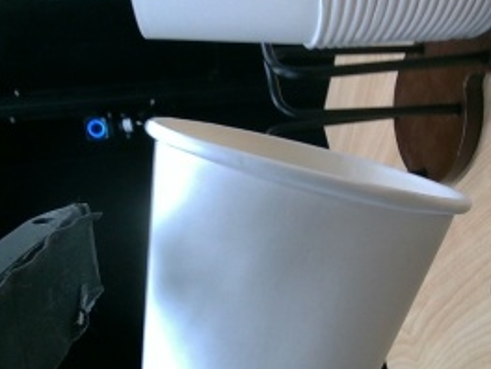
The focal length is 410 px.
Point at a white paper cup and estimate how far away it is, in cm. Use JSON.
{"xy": [298, 230], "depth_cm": 6.9}
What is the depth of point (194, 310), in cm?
8.2
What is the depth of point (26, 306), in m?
0.063
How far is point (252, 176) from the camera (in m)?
0.067
